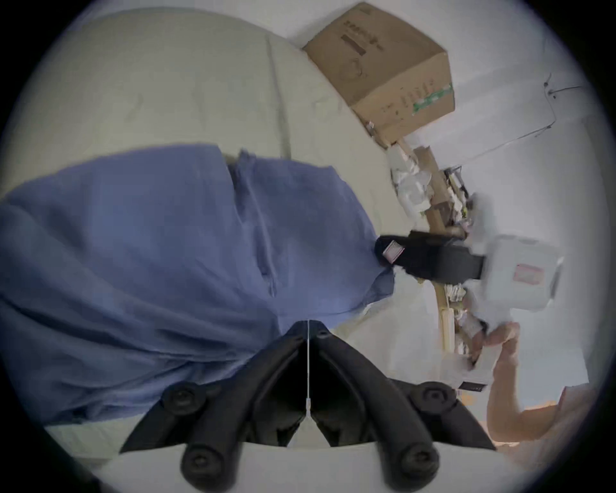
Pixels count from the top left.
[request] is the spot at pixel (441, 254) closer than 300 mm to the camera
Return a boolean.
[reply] True
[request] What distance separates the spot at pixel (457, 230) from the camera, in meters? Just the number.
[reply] 1.114
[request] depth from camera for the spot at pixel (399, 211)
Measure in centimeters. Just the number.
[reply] 51.2
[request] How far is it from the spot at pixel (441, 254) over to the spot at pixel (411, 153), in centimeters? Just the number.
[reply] 142.2
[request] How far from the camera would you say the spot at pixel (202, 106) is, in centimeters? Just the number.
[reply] 14.4
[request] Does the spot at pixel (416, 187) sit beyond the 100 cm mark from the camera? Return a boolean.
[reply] False
